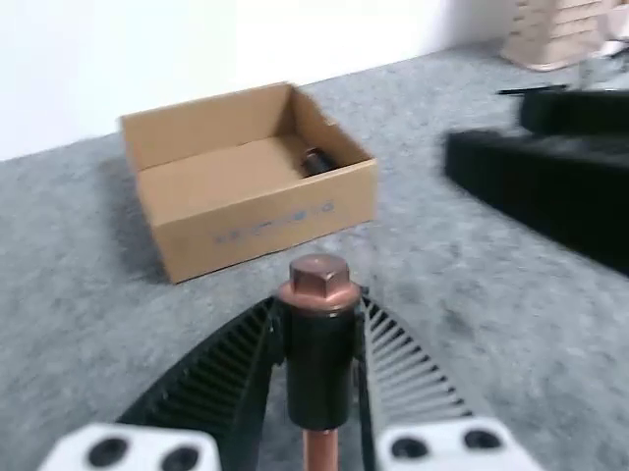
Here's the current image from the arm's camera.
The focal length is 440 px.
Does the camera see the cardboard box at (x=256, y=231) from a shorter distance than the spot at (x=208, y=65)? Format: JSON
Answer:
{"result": true}
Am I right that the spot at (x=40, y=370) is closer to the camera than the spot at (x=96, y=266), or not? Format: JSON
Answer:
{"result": true}
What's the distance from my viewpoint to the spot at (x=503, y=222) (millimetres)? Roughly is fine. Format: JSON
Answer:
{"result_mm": 337}
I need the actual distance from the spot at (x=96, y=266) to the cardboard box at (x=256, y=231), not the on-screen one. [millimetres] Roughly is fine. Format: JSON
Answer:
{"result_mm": 119}
